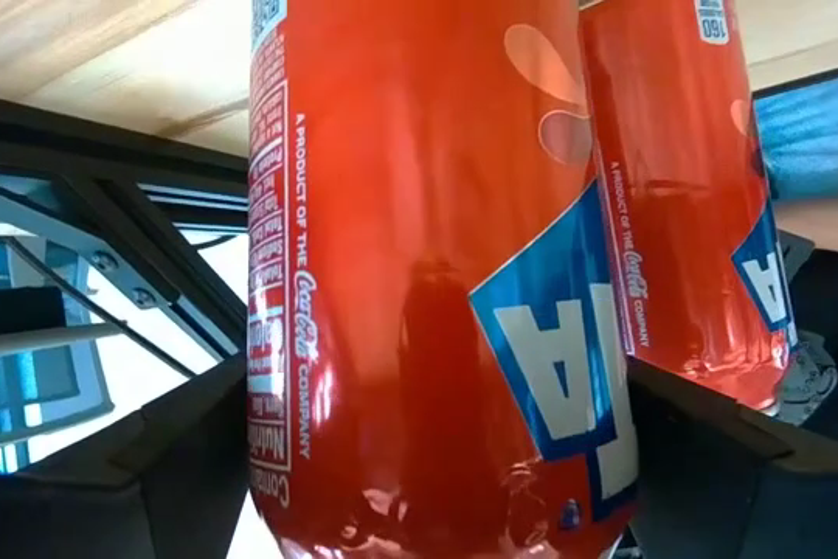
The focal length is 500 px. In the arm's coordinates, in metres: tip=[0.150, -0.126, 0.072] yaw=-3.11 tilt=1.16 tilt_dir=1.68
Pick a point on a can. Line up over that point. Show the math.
Can: pixel (421, 233)
Where the gripper would land: above the picture
Offset right in the picture ≈ 0.000 m
Offset up in the picture ≈ 0.042 m (measured in the arm's xy plane; from this camera angle, the point appears below the landing spot)
Picture right, in the arm's axes = (cos(yaw), sin(yaw)) = (cos(-3.11), sin(-3.11)) = (-1.000, -0.032)
Picture up, in the arm's axes = (-sin(yaw), cos(yaw)) = (0.032, -1.000)
Move = offset right · picture right + offset up · picture up = 0.000 · (-1.000, -0.032) + 0.042 · (0.032, -1.000) = (0.001, -0.042) m
Goal = tip + move = (0.150, -0.126) + (0.001, -0.042) = (0.151, -0.168) m
Length of the move = √(0.001² + (-0.042)²) = 0.042 m
Lined up to begin with (within 0.02 m)? 0.042 ≥ 0.02, so no
